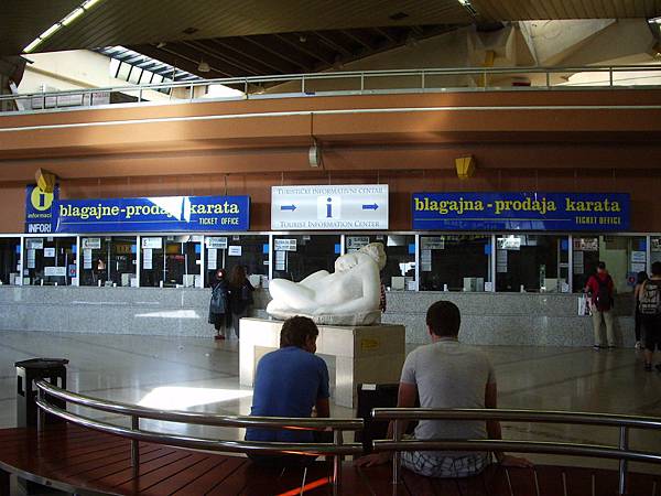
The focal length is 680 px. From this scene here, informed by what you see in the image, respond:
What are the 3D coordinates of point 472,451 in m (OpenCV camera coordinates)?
(0.67, 0.96, 3.21)

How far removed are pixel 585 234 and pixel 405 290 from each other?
3.72 metres

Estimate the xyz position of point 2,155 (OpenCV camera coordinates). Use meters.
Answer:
(-7.47, -2.10, 15.55)

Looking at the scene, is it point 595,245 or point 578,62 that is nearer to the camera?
point 595,245

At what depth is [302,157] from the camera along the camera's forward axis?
14094 mm

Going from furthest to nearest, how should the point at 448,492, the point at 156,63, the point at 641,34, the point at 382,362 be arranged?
the point at 156,63 → the point at 641,34 → the point at 382,362 → the point at 448,492

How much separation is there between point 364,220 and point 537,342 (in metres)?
4.15

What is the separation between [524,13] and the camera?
12.9 meters

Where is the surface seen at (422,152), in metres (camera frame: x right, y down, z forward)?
(1.84, -1.90, 13.62)

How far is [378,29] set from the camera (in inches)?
737

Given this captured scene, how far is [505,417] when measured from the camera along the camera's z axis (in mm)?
3068

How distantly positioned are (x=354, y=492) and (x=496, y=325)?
1056 cm

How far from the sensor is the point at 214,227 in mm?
14773

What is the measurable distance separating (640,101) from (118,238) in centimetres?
1130

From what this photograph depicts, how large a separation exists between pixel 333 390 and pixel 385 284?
621 cm

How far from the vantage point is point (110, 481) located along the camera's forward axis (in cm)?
358

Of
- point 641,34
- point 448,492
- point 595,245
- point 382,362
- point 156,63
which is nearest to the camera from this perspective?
point 448,492

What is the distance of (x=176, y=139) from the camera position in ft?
44.6

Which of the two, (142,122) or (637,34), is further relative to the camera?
(637,34)

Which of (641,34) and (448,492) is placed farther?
(641,34)

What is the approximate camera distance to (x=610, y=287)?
1248 centimetres

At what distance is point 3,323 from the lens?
16.1m

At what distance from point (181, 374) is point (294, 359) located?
589 cm
